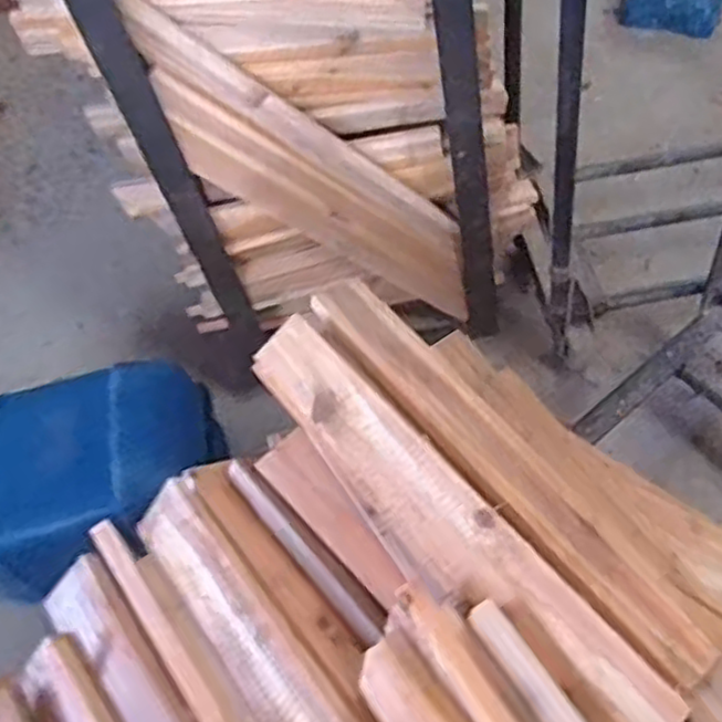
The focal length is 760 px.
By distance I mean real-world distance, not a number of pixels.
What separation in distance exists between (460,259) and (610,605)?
0.798 meters

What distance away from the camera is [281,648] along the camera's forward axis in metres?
0.657

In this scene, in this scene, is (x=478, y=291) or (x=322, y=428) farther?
(x=478, y=291)

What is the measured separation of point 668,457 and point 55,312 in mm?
1432

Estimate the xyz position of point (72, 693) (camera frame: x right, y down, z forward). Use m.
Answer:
(-0.257, 0.303, 0.753)

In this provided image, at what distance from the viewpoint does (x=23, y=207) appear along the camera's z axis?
7.103 feet

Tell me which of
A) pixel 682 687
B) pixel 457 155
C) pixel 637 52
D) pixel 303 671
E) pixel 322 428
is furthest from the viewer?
pixel 637 52

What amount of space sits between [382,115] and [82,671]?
79.3 cm

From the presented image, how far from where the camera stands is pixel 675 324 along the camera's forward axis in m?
1.501

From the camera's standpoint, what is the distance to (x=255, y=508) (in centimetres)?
78.1

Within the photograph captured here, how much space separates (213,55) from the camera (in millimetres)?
999

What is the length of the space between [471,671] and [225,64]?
2.624ft

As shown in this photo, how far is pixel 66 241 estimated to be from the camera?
2.054 metres

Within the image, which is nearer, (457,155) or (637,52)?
(457,155)

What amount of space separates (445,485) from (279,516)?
187mm

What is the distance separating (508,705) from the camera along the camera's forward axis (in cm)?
55.4

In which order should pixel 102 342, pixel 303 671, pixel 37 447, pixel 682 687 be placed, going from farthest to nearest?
pixel 102 342 > pixel 37 447 > pixel 303 671 > pixel 682 687

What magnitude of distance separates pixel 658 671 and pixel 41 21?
0.999m

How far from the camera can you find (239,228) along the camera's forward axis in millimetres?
1220

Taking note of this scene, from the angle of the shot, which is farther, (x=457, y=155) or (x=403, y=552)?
(x=457, y=155)

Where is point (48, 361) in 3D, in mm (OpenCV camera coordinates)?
(-682, -4, 1815)

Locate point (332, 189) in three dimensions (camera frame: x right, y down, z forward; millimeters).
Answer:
(-38, -264, 1172)

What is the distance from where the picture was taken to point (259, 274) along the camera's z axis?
1.298m
